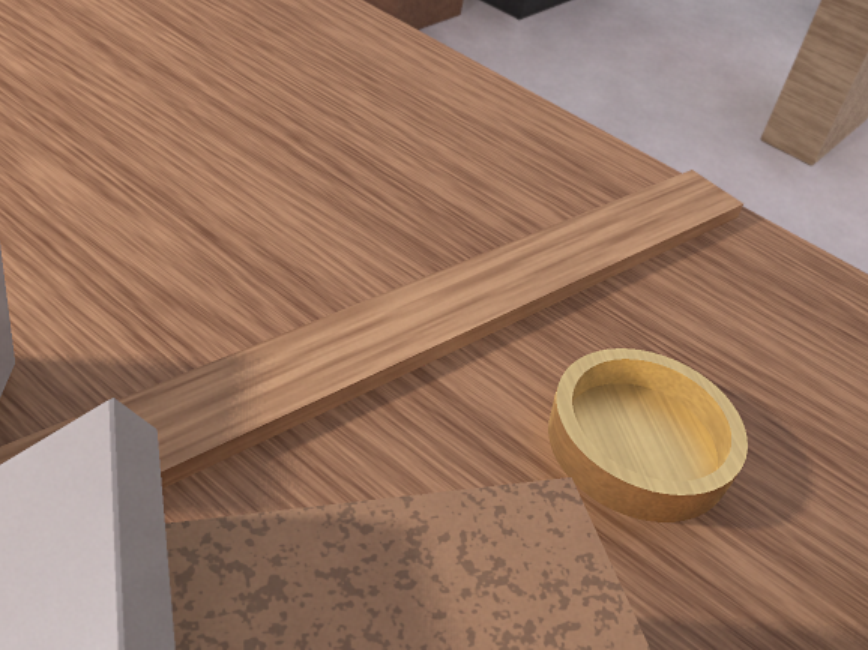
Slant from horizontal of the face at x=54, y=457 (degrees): 38 deg
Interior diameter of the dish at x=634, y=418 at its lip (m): 0.04 m
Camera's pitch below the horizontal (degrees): 41 deg
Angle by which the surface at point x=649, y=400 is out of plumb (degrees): 90 deg
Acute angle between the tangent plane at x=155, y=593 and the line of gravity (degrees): 38 deg
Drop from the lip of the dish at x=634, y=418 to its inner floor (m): 0.01 m
